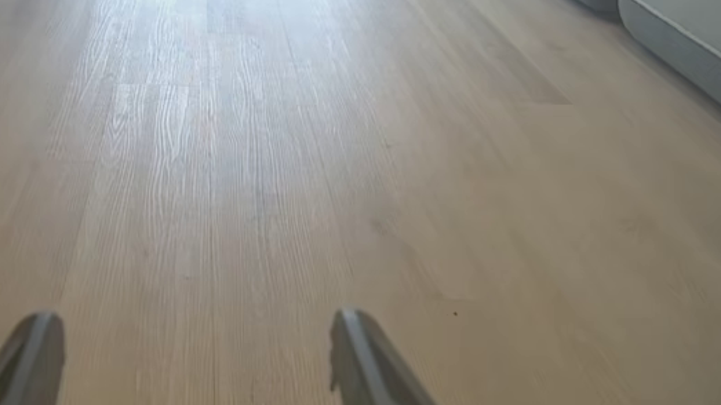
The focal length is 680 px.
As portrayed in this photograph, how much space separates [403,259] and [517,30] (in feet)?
3.429

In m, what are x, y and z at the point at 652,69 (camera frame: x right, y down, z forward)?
(0.638, -0.294, 1.692)

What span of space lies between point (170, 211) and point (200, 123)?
282mm

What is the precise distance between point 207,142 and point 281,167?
0.140 meters

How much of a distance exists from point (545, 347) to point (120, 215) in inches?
22.92

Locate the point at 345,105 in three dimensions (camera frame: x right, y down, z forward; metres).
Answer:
(-0.035, -0.184, 1.324)

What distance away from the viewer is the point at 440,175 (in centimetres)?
115.7

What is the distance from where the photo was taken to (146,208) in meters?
0.948

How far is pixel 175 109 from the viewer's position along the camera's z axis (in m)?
1.219

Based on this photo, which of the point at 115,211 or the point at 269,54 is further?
the point at 269,54

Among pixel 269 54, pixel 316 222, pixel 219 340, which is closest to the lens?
pixel 219 340

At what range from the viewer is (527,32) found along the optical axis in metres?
1.798

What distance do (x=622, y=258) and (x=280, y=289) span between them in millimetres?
497

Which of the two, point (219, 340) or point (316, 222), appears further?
point (316, 222)

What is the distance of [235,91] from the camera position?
1.312 metres

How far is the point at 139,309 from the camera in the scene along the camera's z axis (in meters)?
0.777

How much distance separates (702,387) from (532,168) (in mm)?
473

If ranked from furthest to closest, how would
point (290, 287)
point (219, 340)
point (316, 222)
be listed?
point (316, 222), point (290, 287), point (219, 340)

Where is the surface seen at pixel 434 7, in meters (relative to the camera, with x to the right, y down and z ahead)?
(0.183, -0.510, 1.892)

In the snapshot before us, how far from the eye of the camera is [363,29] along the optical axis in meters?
1.689

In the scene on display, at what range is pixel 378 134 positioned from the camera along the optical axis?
1245mm

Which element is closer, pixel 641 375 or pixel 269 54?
pixel 641 375

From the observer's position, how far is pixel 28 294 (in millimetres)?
760
